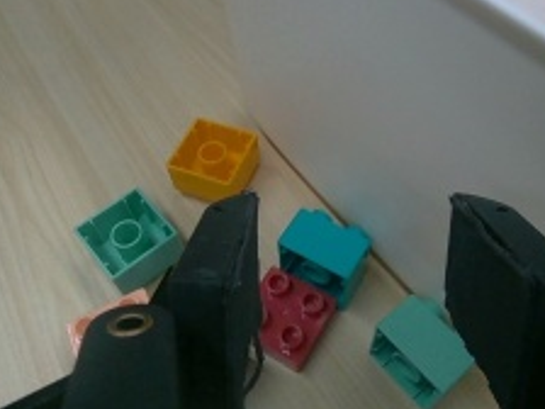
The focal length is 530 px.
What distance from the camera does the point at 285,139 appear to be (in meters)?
0.242

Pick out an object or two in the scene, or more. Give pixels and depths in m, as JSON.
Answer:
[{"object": "packed dark red brick", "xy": [298, 315], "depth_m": 0.211}]

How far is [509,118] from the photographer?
110 millimetres

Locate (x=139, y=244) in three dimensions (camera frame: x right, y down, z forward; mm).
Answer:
(-54, 17, 223)

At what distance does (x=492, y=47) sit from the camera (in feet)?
0.337

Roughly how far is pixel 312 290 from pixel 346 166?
0.052 meters

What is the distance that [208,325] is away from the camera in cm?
7.4

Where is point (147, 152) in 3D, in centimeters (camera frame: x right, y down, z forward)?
(-6.3, -2.7, 27.5)

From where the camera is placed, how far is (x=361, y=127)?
0.171m

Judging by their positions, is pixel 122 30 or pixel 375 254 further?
pixel 122 30

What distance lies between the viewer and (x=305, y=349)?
0.204 metres

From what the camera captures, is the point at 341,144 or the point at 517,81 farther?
the point at 341,144

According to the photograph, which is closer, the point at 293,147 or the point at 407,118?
the point at 407,118

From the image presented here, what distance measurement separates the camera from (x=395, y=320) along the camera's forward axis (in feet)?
0.606

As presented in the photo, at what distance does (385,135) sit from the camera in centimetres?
16.0

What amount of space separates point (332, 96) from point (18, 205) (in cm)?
16.8

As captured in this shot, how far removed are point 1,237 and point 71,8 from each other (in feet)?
0.551

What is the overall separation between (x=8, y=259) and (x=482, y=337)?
0.224 metres
